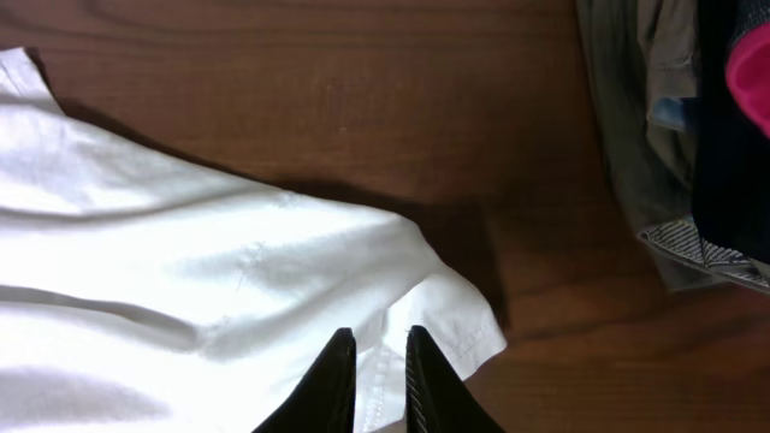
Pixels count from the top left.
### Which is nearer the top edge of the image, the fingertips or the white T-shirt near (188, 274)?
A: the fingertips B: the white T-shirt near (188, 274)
B: the white T-shirt near (188, 274)

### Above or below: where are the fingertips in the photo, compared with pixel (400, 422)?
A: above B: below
A: above

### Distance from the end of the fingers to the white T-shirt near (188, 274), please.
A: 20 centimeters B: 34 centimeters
A: 20 centimeters

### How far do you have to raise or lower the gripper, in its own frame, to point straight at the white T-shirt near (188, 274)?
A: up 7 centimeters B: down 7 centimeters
B: down 7 centimeters

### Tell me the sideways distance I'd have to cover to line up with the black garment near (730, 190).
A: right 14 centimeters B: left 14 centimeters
A: right 14 centimeters

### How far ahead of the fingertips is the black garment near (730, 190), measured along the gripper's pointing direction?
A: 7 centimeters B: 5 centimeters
A: 7 centimeters

